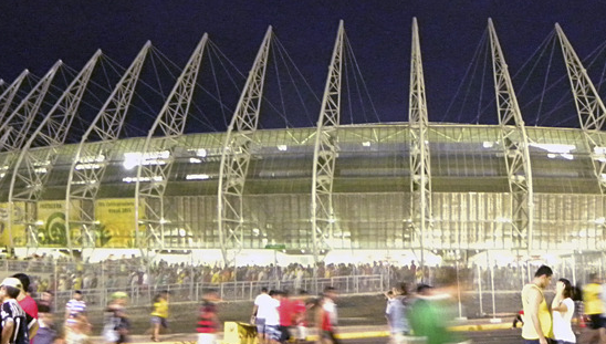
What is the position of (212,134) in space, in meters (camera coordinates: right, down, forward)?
(-8.18, -3.44, 74.49)

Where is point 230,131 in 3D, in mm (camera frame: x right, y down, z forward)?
(-5697, -3240, 64492)

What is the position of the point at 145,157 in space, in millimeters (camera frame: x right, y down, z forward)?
(-14050, -1307, 73468)

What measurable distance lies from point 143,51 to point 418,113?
25.2 meters

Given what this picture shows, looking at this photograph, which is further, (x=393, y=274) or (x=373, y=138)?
(x=373, y=138)

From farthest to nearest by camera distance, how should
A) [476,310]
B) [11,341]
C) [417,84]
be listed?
[417,84]
[476,310]
[11,341]

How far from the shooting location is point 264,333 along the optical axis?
65.4ft

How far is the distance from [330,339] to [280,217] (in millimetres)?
52744

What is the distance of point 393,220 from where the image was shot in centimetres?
6665

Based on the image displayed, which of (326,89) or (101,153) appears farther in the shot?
(101,153)

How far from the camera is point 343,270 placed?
4484 centimetres

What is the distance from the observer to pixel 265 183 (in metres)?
69.5

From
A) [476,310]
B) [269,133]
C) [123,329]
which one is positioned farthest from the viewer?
[269,133]

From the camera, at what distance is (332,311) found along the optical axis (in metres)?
16.1

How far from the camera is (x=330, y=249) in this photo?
63.5m

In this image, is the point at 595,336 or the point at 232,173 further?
the point at 232,173

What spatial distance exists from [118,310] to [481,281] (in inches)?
712

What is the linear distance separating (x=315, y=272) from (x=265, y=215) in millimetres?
26999

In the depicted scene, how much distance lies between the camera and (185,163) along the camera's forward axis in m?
74.0

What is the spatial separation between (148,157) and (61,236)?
10.1 m

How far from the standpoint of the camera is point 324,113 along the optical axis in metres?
62.3

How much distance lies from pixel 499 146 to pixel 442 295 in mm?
64358

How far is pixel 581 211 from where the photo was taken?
219ft
